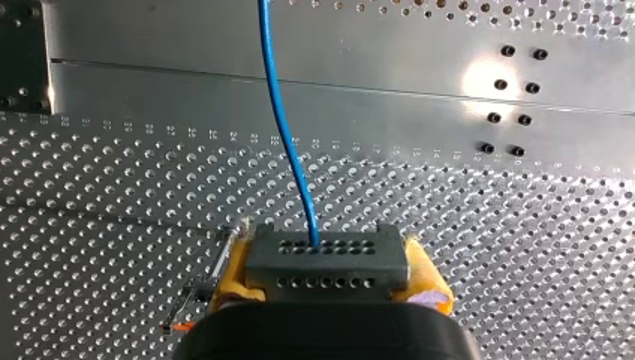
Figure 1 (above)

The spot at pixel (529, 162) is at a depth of forty-five centimetres.
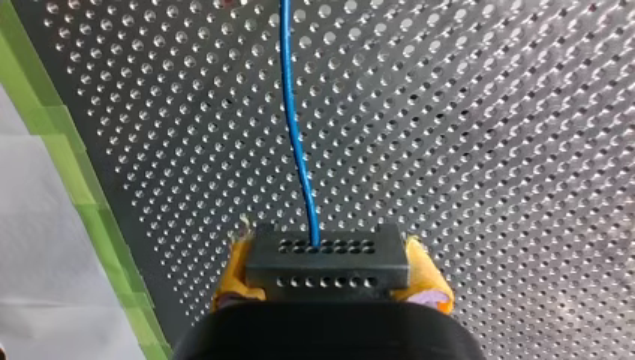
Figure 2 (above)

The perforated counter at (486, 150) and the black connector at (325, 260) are thirty-two centimetres apart.
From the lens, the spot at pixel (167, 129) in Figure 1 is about forty-three centimetres away.
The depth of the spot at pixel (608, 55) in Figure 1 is forty-two centimetres.
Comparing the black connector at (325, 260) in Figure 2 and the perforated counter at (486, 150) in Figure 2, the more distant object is the perforated counter.
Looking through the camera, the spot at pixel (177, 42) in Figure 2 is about thirty-seven centimetres away.
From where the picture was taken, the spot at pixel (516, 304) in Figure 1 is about fifty centimetres away.
